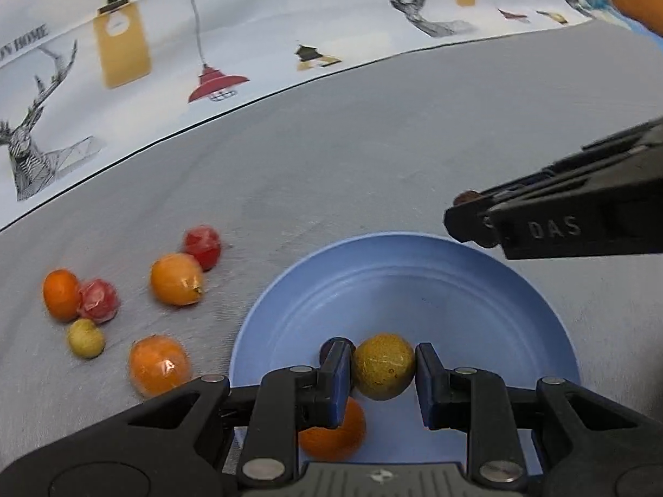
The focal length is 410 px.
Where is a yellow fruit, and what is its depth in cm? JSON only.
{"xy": [383, 360], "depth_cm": 13.8}
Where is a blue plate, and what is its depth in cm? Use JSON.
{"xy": [440, 292], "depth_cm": 27.6}
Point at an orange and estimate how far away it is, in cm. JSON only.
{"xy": [322, 443], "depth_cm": 18.7}
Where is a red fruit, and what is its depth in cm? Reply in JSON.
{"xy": [202, 243], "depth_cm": 27.2}
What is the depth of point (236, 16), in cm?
44.2
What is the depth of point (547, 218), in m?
0.116
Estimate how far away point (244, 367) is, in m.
0.213
